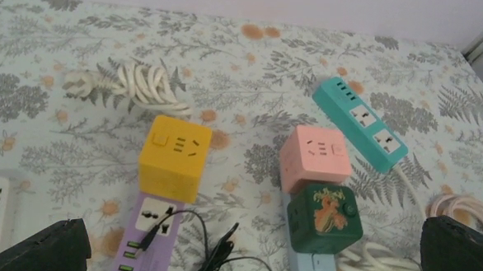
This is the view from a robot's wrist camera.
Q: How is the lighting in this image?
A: Rather dim but even
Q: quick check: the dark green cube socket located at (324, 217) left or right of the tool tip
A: That's right.
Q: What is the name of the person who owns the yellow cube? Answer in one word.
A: Unknown
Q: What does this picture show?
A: Several colourful cubes and long strips with cords lie on a pale patterned surface, with dark gripper tips at the lower edges.
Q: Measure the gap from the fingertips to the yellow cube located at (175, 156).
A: I'd put it at 24.9 centimetres.
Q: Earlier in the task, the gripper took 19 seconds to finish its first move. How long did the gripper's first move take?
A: 19 seconds
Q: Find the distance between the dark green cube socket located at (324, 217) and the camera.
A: 34.5 centimetres, roughly.
